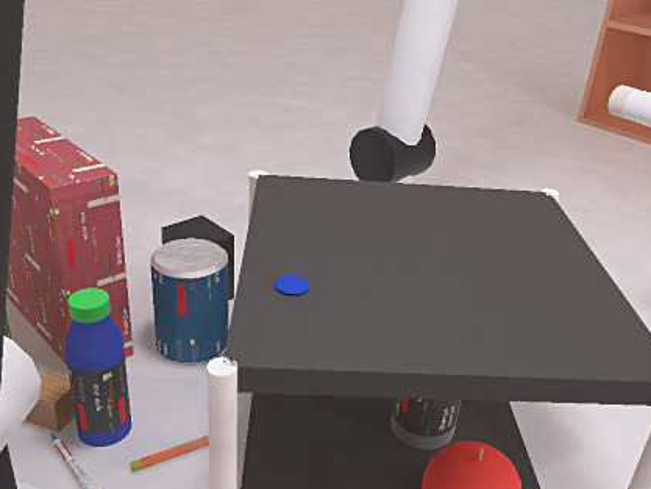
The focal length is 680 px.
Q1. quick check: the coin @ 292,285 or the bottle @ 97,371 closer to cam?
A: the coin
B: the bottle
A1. A: the coin

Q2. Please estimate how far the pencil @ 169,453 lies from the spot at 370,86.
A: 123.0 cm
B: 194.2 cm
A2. A: 123.0 cm

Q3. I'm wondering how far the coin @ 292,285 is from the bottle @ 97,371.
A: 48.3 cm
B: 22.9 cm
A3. B: 22.9 cm

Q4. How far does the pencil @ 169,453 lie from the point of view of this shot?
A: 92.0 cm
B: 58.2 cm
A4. B: 58.2 cm

